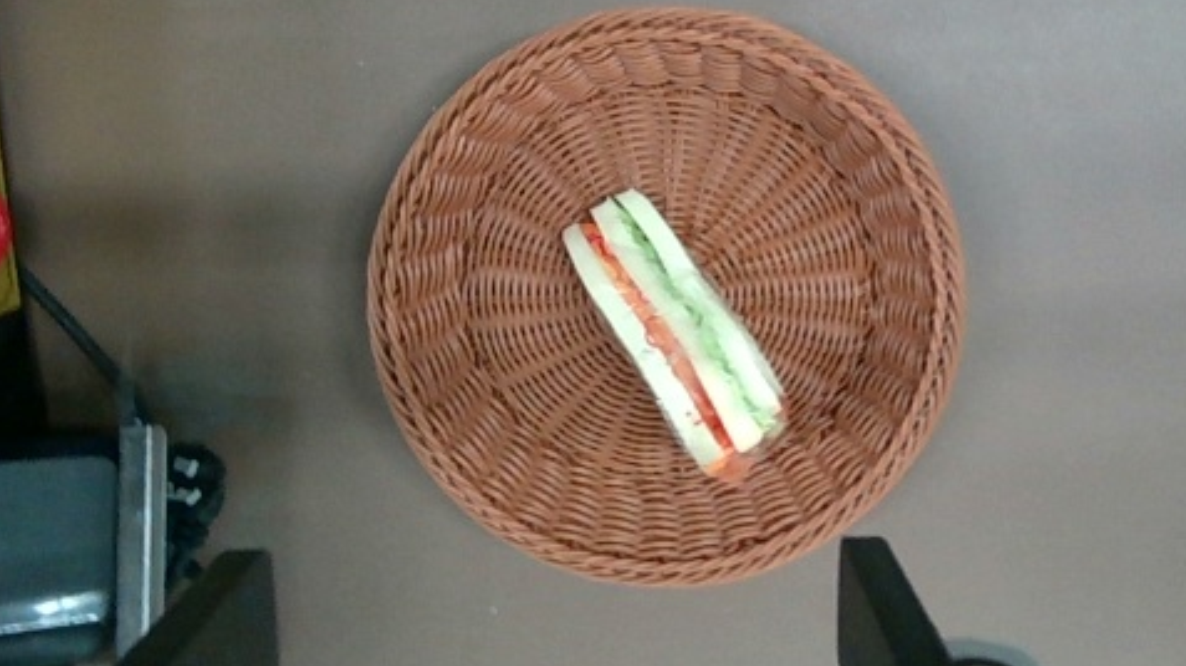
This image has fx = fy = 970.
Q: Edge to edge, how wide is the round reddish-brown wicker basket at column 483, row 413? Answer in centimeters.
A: ~29.4 centimeters
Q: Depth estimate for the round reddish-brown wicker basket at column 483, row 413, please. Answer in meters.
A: ~0.516 meters
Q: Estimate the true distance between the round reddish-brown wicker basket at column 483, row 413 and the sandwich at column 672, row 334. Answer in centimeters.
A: ~13.5 centimeters
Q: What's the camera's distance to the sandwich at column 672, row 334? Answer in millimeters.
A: ~445 millimeters
